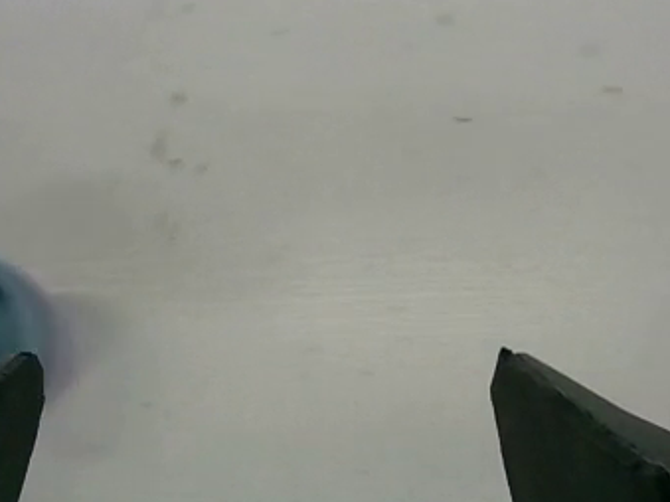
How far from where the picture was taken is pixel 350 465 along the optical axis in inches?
16.20

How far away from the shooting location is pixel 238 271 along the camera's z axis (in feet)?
1.377

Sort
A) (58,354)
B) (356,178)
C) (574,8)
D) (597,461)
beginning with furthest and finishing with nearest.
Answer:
1. (574,8)
2. (356,178)
3. (58,354)
4. (597,461)

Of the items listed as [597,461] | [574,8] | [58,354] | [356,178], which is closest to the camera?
[597,461]

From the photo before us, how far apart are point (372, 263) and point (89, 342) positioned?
15.9 cm

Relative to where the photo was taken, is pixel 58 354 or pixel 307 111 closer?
pixel 58 354

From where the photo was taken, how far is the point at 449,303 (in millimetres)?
431

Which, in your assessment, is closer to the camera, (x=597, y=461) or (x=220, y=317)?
(x=597, y=461)

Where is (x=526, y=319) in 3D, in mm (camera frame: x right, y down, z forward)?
(107, 38, 435)

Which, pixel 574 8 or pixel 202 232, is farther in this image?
pixel 574 8

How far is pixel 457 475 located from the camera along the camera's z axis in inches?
16.44

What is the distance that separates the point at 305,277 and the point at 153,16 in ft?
0.560

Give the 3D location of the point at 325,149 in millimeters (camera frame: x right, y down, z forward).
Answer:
(-6, -57, 436)

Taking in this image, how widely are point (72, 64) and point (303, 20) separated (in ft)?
0.434

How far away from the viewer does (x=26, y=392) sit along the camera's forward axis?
0.469ft

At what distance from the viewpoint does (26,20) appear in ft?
1.399

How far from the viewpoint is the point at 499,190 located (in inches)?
17.51

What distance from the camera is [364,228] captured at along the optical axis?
432 millimetres

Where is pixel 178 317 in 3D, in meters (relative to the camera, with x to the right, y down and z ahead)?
(-0.084, 0.036, 0.412)

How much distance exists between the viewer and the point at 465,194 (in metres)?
0.442

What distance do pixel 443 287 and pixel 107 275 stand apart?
184mm

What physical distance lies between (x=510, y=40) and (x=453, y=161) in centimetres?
8.2

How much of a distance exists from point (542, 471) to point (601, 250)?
1.141ft
